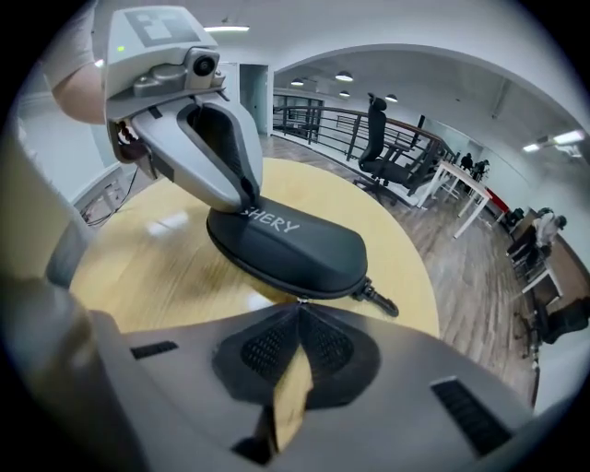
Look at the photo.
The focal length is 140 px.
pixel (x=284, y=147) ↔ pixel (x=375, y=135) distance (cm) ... 236.1
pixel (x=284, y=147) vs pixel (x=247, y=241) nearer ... pixel (x=247, y=241)
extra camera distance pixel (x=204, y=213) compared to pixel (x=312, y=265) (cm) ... 7.5
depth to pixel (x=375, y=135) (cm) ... 121.5
